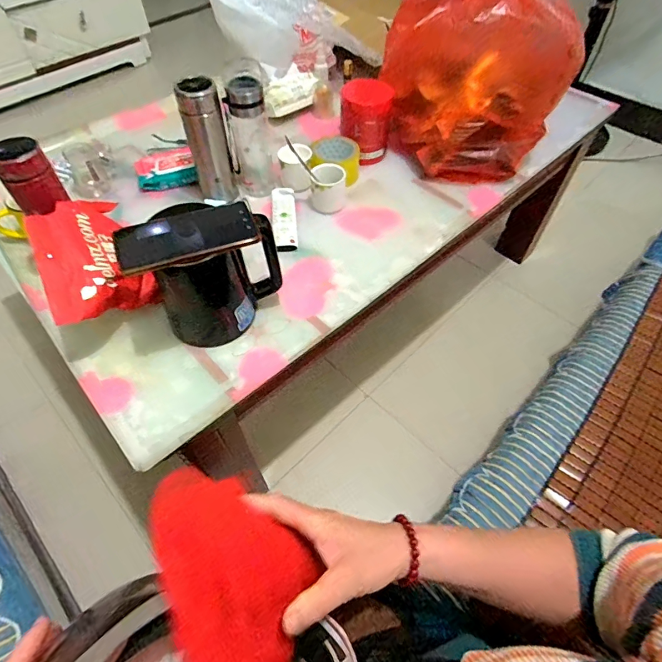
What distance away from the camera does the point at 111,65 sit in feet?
6.950

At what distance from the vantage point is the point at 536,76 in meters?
0.729

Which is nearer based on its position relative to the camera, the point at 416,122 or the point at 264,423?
the point at 416,122

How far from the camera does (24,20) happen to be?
5.764ft

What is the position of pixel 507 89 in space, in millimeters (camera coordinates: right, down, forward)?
(314, -430, 744)

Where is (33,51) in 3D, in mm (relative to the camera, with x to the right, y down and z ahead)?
(-1304, -1226, 1834)

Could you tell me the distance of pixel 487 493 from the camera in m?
0.582

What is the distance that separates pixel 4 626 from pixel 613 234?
1827mm

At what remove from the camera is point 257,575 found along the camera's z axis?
1.030ft

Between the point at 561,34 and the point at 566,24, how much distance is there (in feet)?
0.105

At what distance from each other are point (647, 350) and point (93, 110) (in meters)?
2.555

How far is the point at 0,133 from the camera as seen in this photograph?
1.864m

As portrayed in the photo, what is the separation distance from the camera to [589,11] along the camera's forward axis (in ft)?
5.131

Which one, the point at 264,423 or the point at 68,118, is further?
the point at 68,118

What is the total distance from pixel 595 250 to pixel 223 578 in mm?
1627

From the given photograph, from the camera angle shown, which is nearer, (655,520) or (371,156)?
(655,520)

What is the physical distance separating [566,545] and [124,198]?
89.8cm

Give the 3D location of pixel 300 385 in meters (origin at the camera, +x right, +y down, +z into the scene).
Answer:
(-0.080, 0.143, 1.106)

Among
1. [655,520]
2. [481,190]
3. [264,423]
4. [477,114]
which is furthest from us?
[264,423]

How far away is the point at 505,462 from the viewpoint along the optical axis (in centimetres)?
60.3

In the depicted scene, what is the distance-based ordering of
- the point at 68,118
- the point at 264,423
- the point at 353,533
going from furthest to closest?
the point at 68,118 → the point at 264,423 → the point at 353,533

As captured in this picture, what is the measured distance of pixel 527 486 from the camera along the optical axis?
577 millimetres

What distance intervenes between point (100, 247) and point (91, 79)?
2.072 m
